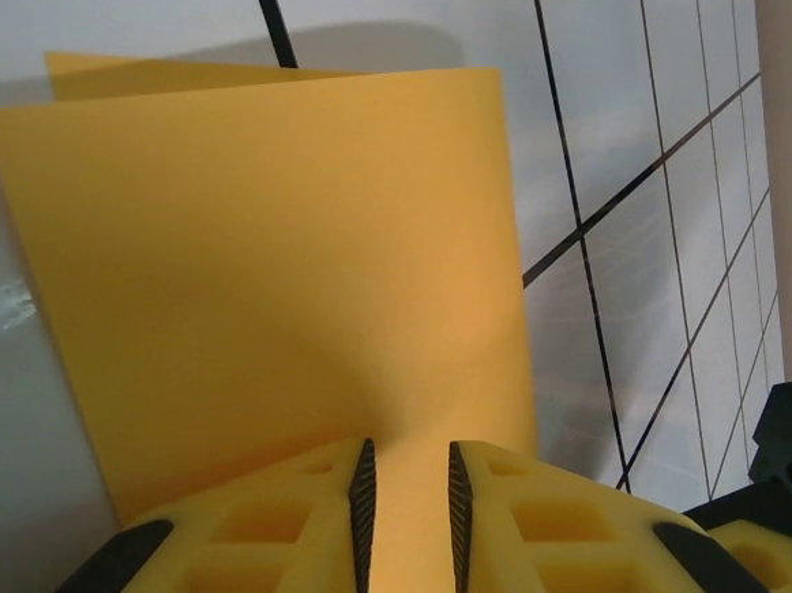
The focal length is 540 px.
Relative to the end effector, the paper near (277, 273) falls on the left.
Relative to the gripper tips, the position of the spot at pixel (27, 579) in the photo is lower.
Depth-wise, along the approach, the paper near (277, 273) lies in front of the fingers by 9 millimeters.
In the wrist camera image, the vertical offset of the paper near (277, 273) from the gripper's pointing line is 33 millimeters up.
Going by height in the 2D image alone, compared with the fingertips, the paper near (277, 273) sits higher.
